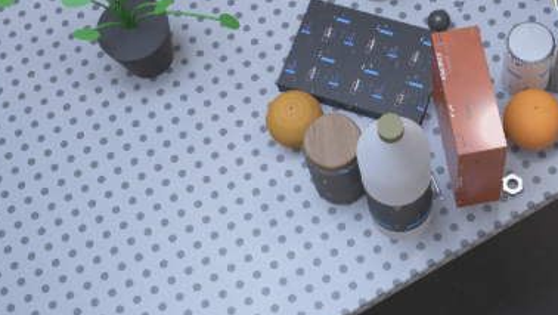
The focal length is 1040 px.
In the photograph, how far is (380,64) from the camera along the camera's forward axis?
149.2 cm

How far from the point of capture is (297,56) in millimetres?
1515

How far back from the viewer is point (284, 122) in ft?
4.710

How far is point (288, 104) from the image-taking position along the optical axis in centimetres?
144.0

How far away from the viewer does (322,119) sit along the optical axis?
4.403ft

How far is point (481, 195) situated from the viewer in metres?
1.395

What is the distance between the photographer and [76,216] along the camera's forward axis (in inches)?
59.50

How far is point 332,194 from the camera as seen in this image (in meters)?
1.410

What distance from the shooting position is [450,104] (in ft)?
4.135
